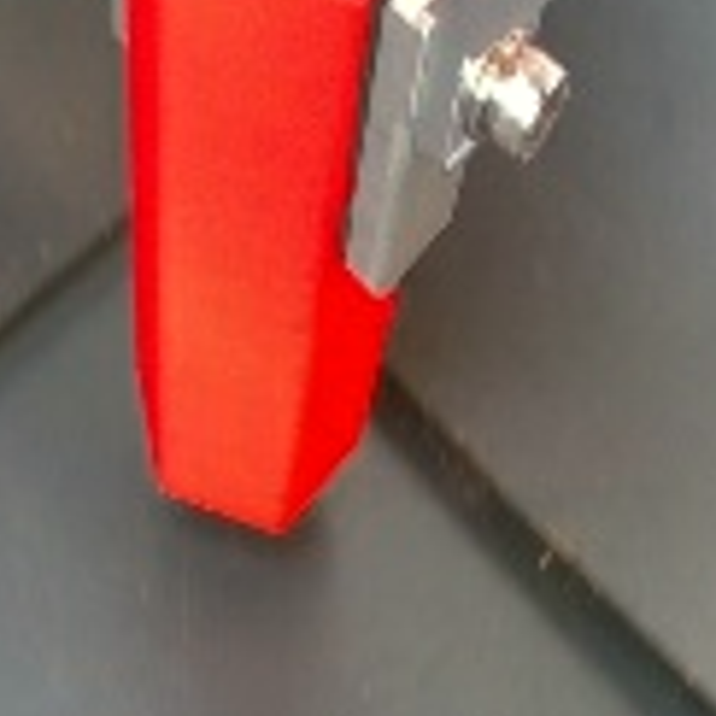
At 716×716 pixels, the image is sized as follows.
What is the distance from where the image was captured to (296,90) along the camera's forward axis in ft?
0.39

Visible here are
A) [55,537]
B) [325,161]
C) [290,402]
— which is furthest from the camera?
[55,537]

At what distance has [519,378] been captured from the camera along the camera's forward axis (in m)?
0.21

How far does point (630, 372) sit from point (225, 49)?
121 mm

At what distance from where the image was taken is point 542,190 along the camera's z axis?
213mm

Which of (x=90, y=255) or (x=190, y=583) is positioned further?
(x=90, y=255)

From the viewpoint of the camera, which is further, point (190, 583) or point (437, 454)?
point (437, 454)

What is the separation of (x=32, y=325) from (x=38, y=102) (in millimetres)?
42

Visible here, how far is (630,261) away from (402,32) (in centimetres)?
11.3

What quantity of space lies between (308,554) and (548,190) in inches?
3.21

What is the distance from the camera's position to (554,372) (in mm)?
211

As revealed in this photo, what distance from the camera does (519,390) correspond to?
0.21 metres

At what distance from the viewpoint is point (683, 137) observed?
203mm

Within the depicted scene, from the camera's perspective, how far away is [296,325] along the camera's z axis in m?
0.14

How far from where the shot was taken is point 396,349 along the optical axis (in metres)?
0.22

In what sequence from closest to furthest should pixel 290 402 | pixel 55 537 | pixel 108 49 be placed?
pixel 290 402 → pixel 55 537 → pixel 108 49

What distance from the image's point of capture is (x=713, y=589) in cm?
20.0

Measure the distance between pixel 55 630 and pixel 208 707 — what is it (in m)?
0.04

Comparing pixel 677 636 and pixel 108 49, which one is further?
pixel 108 49

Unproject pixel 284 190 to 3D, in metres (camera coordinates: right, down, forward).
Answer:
(-0.010, -0.018, 0.128)

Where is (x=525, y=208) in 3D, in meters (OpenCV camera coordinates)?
(0.037, -0.026, 0.214)

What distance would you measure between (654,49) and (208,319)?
0.11m

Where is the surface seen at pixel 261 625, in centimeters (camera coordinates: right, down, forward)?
(-2.1, 4.4, 20.2)
